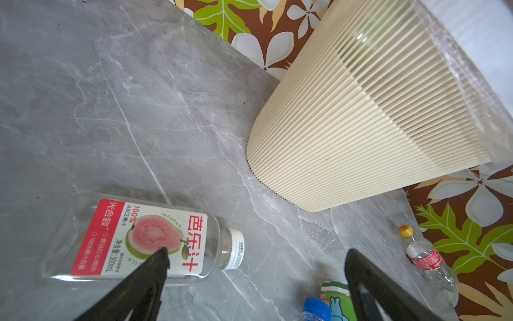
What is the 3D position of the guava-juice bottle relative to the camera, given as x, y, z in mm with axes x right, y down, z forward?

-114, 54, 142

